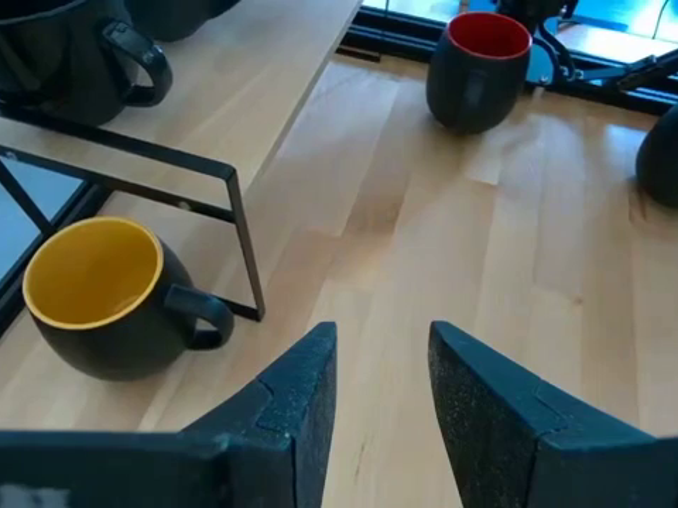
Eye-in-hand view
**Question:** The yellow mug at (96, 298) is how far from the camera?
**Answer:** about 0.340 m

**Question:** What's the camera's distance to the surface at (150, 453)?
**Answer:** about 0.035 m

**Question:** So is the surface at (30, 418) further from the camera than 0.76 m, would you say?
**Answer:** no

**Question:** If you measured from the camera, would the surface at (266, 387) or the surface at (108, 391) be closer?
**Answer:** the surface at (266, 387)

